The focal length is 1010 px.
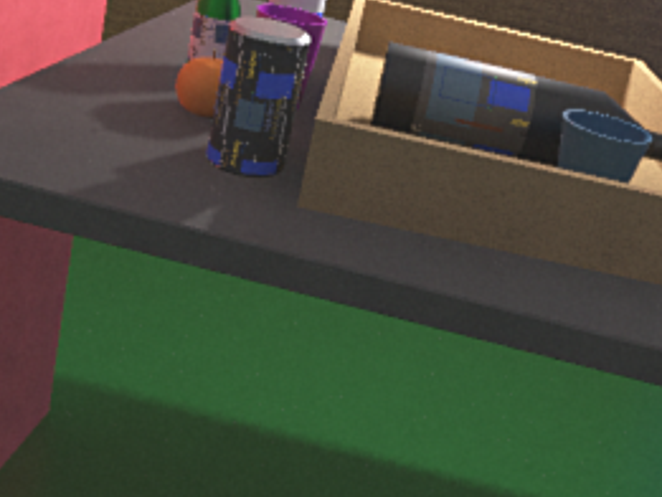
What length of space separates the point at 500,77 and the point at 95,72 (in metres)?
0.405

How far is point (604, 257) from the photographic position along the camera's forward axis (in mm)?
807

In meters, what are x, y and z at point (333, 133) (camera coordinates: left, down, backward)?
(-0.002, -0.090, -0.782)

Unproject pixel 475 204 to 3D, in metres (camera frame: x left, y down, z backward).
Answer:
(-0.115, -0.036, -0.797)

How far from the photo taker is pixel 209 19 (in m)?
1.051

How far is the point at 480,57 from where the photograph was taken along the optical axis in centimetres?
133.5

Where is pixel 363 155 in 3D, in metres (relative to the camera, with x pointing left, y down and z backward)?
(-0.026, -0.073, -0.788)

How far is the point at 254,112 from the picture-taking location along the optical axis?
32.21 inches

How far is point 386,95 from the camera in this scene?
991 mm

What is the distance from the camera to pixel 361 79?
3.951 feet

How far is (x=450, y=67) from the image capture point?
3.270 ft

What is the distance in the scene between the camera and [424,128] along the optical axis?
101.0 centimetres

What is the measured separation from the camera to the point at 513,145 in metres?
1.008

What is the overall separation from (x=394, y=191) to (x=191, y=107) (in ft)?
0.809
